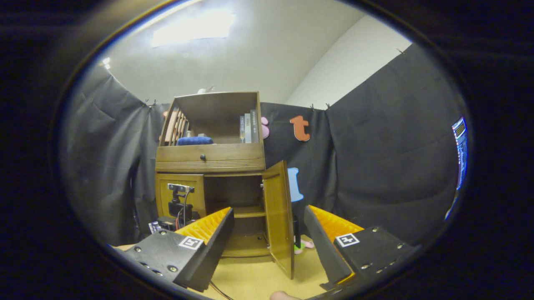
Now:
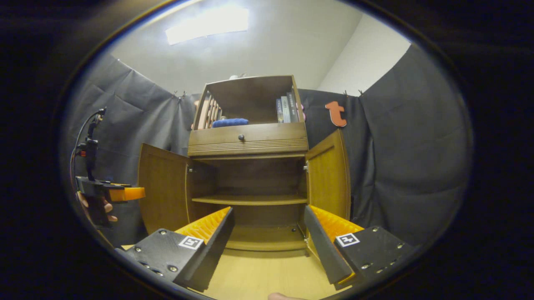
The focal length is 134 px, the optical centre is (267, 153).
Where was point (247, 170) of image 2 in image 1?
[211, 184]
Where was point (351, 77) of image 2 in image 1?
[320, 90]
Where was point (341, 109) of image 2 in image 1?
[305, 123]
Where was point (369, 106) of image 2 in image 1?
[335, 120]
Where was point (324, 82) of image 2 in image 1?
[294, 93]
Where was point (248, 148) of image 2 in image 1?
[209, 167]
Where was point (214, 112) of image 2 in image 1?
[181, 124]
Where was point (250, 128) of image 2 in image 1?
[211, 147]
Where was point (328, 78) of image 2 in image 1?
[298, 89]
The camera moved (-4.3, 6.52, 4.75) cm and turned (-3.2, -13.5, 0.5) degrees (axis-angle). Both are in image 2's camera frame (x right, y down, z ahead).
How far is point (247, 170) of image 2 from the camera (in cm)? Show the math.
Match in image 1: (211, 184)
Lens distortion: too large to triangulate
Depth ≈ 88.2 cm
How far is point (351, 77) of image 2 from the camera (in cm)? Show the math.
Match in image 1: (320, 90)
Lens distortion: too large to triangulate
Depth ≈ 131.4 cm
